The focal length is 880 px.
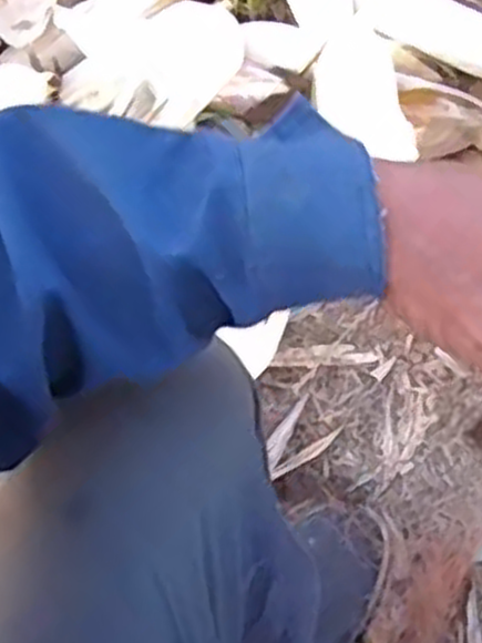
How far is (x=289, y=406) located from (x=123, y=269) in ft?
1.90

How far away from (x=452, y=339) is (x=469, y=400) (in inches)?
22.06

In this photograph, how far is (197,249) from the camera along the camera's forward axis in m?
0.30

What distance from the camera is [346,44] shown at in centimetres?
89.5

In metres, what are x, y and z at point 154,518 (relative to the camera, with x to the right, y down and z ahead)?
(-0.037, 0.087, 0.407)

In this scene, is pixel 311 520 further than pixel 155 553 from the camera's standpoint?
Yes

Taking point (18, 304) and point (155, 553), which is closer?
point (18, 304)

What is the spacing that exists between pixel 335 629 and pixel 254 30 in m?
0.61

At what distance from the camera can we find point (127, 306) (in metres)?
0.31

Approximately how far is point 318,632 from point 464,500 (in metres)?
0.19

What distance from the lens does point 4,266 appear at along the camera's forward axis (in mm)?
308

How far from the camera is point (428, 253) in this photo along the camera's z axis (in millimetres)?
300

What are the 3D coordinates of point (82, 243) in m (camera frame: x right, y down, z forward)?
(-0.052, -0.026, 0.297)

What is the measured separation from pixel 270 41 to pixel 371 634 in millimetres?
602

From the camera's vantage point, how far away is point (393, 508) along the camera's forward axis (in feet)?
2.70

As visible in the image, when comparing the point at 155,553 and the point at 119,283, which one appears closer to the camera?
the point at 119,283

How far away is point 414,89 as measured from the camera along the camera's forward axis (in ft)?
2.87

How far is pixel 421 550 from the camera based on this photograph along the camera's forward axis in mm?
791

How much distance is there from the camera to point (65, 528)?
0.41m

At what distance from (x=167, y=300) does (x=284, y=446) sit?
55.6 cm

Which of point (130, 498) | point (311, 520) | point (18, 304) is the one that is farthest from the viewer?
point (311, 520)

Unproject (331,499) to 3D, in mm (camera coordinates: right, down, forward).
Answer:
(86, 166, 831)

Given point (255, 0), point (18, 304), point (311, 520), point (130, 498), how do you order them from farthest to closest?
1. point (255, 0)
2. point (311, 520)
3. point (130, 498)
4. point (18, 304)
